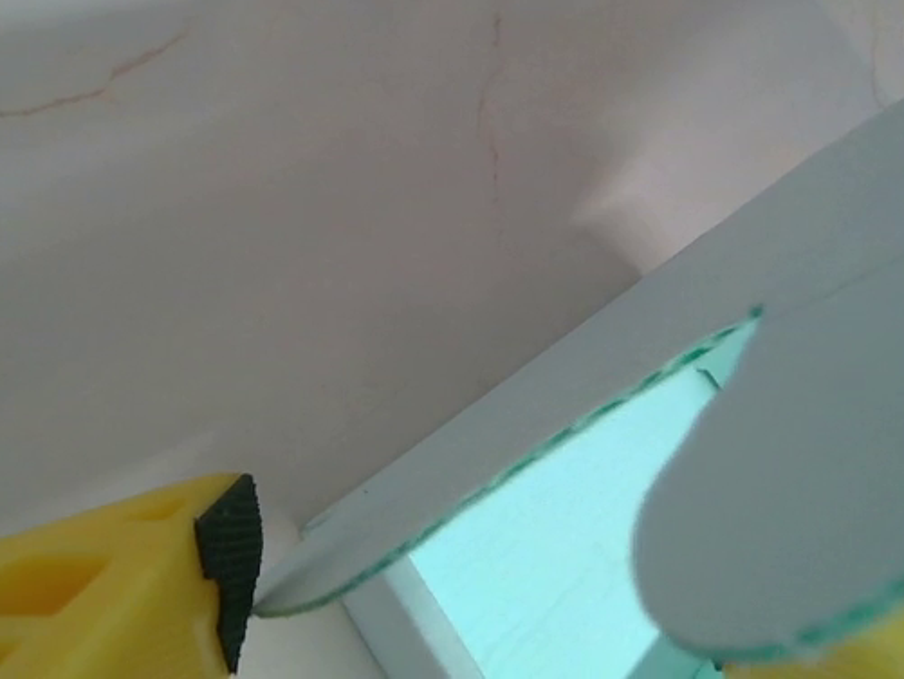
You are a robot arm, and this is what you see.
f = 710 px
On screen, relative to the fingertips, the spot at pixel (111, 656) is lower.
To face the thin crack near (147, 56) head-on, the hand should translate 9 cm left and 3 cm up.
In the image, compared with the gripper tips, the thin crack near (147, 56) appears higher.
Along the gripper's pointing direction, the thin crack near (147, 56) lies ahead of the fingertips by 14 cm.
